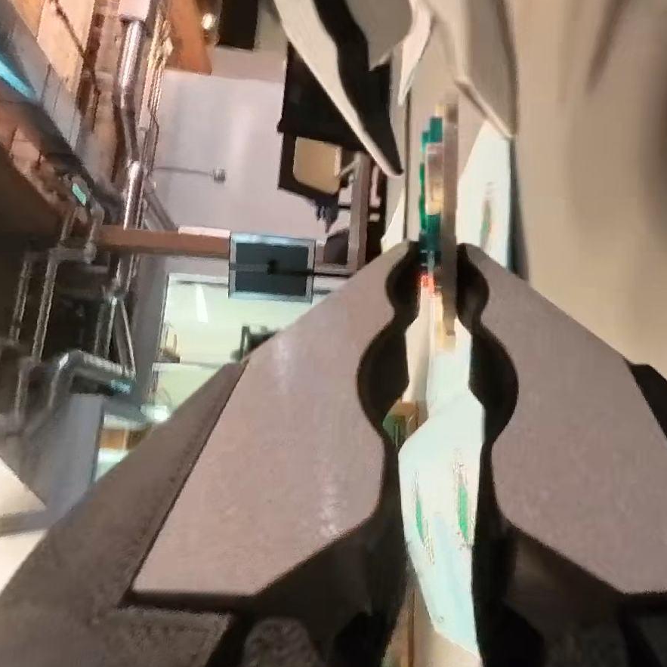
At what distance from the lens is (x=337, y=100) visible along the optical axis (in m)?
0.221

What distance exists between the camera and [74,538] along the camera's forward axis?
7.7cm

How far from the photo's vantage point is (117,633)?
0.218 ft

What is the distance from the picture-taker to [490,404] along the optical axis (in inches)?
4.16

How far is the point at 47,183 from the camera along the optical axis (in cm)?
507.9

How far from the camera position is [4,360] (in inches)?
199.45

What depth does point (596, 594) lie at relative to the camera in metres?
0.062

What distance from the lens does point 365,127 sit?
8.74 inches
